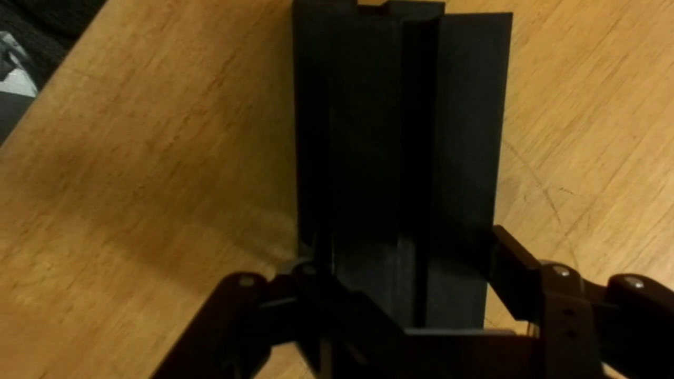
(1) What is the Euclidean distance between the black bar seen at <366, 131> and the spot at <281, 235>?
Solution: About 8.1 centimetres apart.
(2) Along the viewing direction, how far away is the black bar seen at <366, 131>?
Solution: Estimated at 13.4 centimetres.
(3) how far away is the spot at <32, 238> from the camera in this shot
Solution: Approximately 16.7 centimetres.
(4) Could you figure out which of the spot at <542, 164> and the spot at <162, 248> is farther away?
Solution: I think the spot at <542, 164>.
(5) Tell me how far into the scene the spot at <112, 291> sits, measured from the camera.
Solution: That's 18.1 centimetres.
